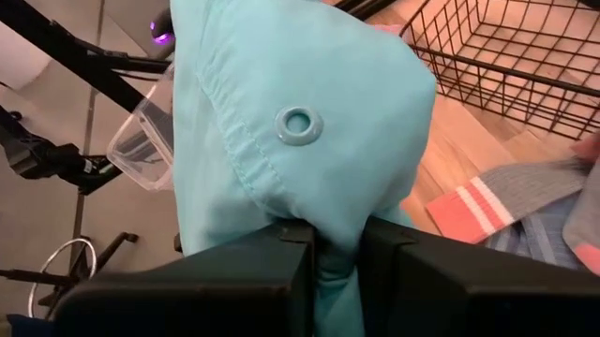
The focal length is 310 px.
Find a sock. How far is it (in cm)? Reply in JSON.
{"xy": [516, 188], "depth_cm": 34.5}
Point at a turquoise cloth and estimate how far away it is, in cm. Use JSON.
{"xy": [274, 55], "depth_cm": 9.5}
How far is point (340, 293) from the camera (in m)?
0.087
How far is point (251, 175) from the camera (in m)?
0.088
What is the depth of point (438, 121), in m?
0.460
